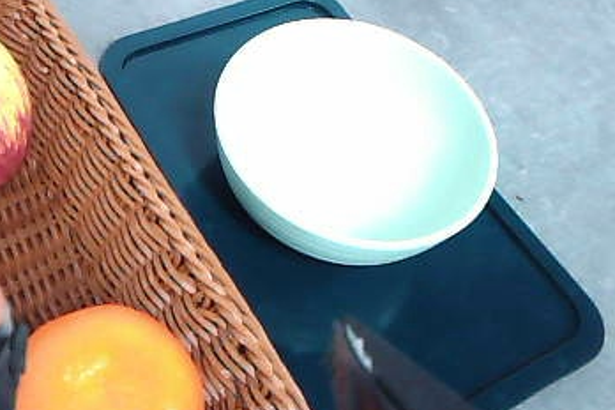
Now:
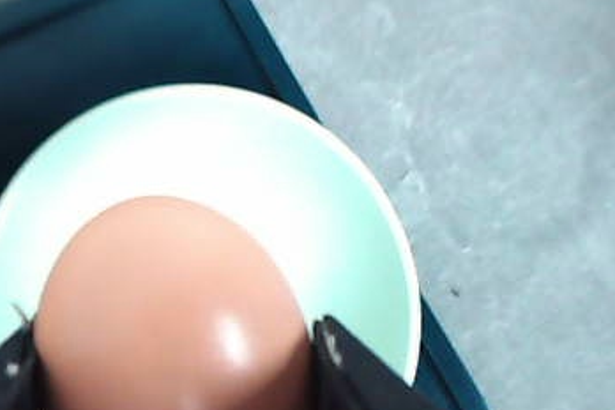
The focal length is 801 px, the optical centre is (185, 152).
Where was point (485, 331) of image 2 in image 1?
[545, 222]
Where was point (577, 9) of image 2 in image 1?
[575, 42]
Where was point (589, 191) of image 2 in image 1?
[605, 145]
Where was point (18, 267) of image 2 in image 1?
[234, 114]
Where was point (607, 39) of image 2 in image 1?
[599, 59]
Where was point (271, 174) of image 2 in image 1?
[384, 87]
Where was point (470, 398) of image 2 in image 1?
[541, 253]
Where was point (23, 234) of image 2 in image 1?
[237, 93]
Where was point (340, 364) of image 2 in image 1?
on the gripper
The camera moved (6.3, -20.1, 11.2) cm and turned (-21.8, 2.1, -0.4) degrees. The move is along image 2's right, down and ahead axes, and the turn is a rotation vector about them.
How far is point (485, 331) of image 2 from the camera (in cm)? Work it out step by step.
In image 1: (545, 222)
Lens distortion: small
Corrected for the turn = (545, 222) rotated by (21.8, -2.1, 0.4) degrees = (524, -86)
Disparity in y = -86 - 331 = -417 px
Pixels from centre = -86 - 152 = -238 px
Depth = (focal length * move down - pixels from centre * move ahead) / disparity = (801 * (-20.1) - (-238) * 11.2) / (-417) = (-16100.1 - (-2665.6)) / (-417) = -13434.5 / (-417) = 32.2 cm
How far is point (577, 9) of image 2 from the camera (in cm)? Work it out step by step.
In image 1: (575, 42)
Lens distortion: small
Corrected for the turn = (575, 42) rotated by (21.8, -2.1, 0.4) degrees = (591, -295)
Disparity in y = -295 - 9 = -304 px
Pixels from centre = -295 - 152 = -447 px
Depth = (focal length * move down - pixels from centre * move ahead) / disparity = (801 * (-20.1) - (-447) * 11.2) / (-304) = (-16100.1 - (-5006.4)) / (-304) = -11093.7 / (-304) = 36.5 cm
